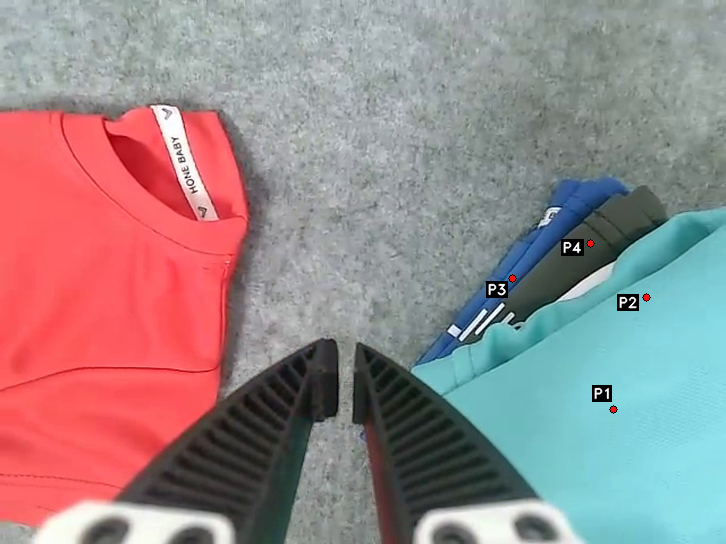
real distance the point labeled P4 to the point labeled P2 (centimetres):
3.8
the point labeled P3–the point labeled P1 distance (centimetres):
7.3
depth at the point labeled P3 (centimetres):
23.6
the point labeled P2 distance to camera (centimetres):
18.6
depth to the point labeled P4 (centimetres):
21.7
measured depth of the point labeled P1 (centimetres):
18.4
